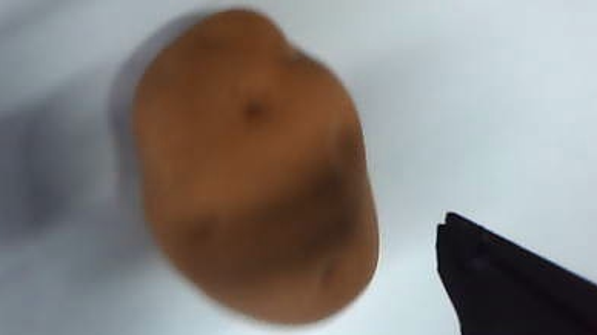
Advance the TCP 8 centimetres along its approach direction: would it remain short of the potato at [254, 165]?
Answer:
No.
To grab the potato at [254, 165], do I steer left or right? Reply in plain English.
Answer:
Right for the potato at [254, 165].
